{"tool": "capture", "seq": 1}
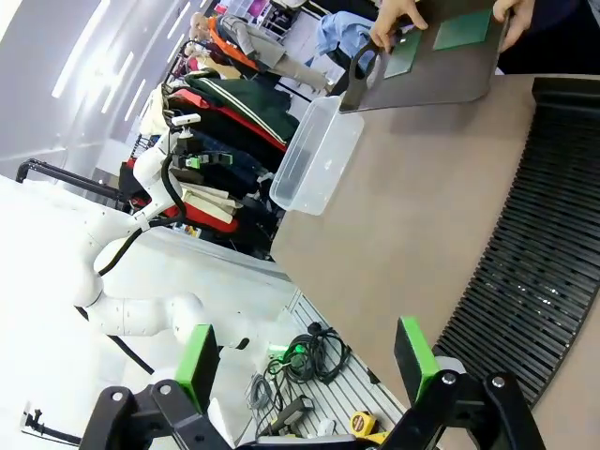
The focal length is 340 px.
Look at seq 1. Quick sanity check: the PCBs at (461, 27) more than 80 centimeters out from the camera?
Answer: No
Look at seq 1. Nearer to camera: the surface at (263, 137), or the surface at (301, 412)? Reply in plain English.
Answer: Weighing the surface at (263, 137) against the surface at (301, 412) for camera distance, the nearer is the surface at (301, 412).
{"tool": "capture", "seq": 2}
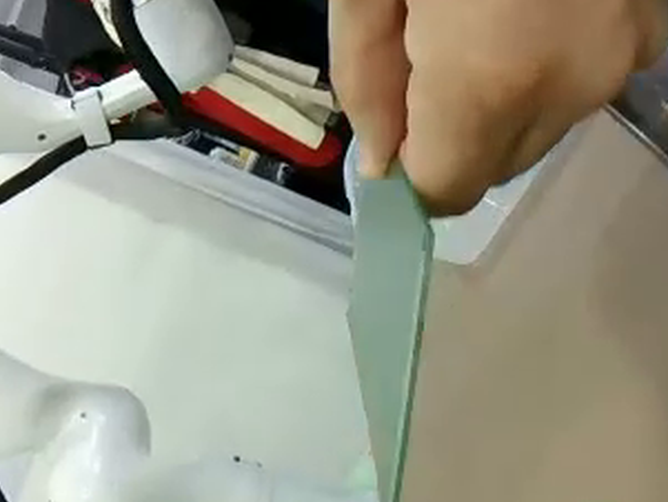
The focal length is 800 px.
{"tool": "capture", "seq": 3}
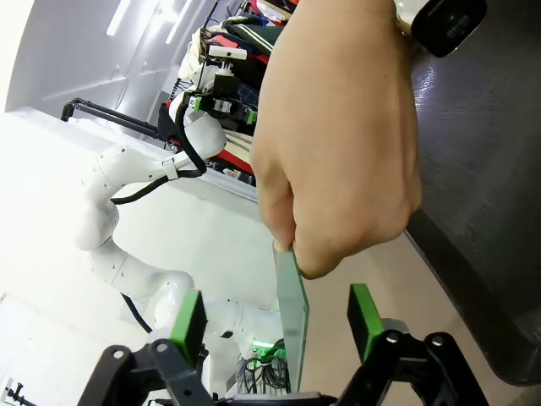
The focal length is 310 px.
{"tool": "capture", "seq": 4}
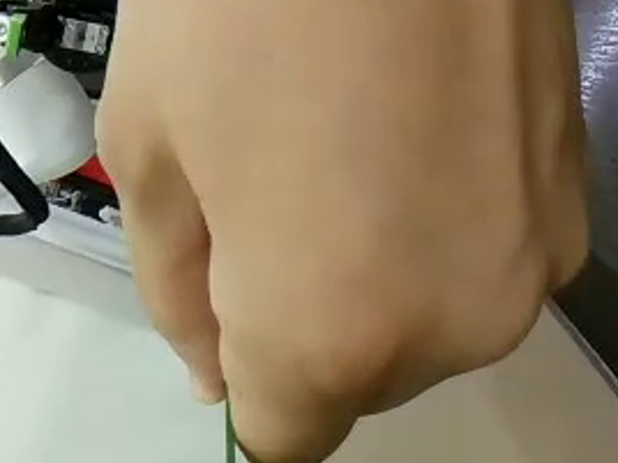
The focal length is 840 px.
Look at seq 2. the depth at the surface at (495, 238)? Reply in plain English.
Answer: The estimated depth of the surface at (495, 238) from the camera is 67.8 centimeters.
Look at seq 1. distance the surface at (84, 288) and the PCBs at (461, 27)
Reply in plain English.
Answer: A string stretched from the surface at (84, 288) to the PCBs at (461, 27) would measure 102.4 centimeters.
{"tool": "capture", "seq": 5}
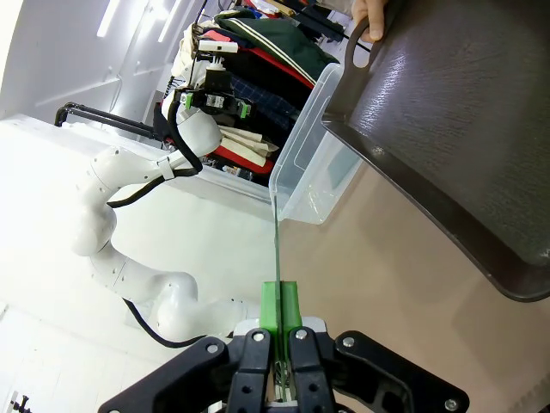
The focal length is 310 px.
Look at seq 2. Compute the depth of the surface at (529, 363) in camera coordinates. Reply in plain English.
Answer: Along the camera's viewing axis, the surface at (529, 363) is 55.6 centimeters out.
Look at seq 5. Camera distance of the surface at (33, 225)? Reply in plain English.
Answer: Relative to the camera, the surface at (33, 225) sits at a depth of 173.7 centimeters.
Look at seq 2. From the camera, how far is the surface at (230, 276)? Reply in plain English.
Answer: The distance from the camera to the surface at (230, 276) comes out to 193.3 centimeters.
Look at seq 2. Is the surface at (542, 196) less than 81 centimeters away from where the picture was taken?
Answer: Yes
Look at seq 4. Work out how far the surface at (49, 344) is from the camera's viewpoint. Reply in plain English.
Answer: The surface at (49, 344) appears at a camera distance of 180.4 centimeters.
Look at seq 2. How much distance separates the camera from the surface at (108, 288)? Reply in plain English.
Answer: Seen from the camera, the surface at (108, 288) lies at a depth of 189.8 centimeters.
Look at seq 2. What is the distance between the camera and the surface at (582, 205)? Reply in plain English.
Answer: The surface at (582, 205) sits 57.1 centimeters from the camera.
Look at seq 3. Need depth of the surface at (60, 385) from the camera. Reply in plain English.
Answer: The distance from the camera to the surface at (60, 385) is 208.3 centimeters.
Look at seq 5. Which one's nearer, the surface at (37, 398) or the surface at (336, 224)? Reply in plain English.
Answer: Of the surface at (37, 398) and the surface at (336, 224), the one in front from the camera's view is the surface at (336, 224).
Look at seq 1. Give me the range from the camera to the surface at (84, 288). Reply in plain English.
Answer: Along the camera's viewing axis, the surface at (84, 288) is 76.9 centimeters out.
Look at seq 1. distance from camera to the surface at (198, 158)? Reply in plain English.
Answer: Relative to the camera, the surface at (198, 158) sits at a depth of 84.3 centimeters.
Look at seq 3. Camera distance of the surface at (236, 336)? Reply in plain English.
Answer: The range from the camera to the surface at (236, 336) is 86.0 centimeters.
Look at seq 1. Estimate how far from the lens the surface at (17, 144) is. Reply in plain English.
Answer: The camera sees the surface at (17, 144) at a depth of 202.2 centimeters.
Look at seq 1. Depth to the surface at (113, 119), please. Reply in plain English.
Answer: From the look of it, the surface at (113, 119) is 531.5 centimeters from the camera.
